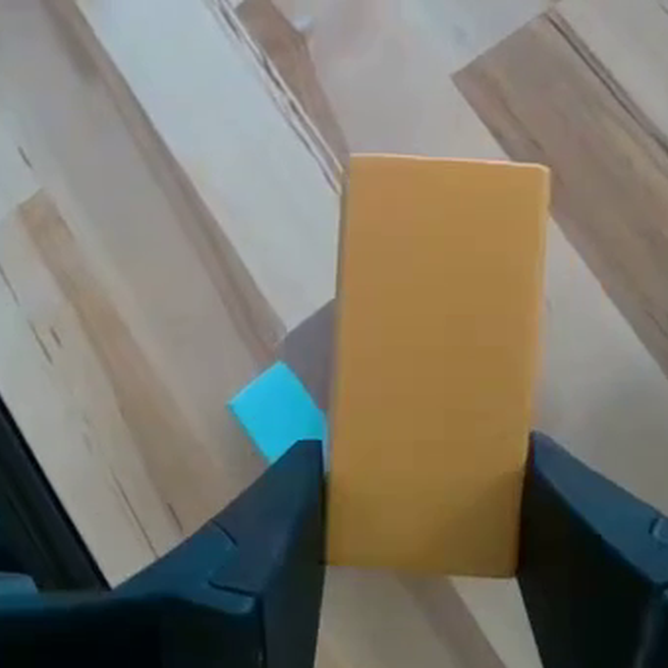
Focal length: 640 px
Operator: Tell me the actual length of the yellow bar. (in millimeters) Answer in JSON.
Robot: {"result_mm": 60}
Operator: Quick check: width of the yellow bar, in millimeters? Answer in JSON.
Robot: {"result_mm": 29}
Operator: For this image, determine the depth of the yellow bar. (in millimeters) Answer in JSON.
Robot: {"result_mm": 93}
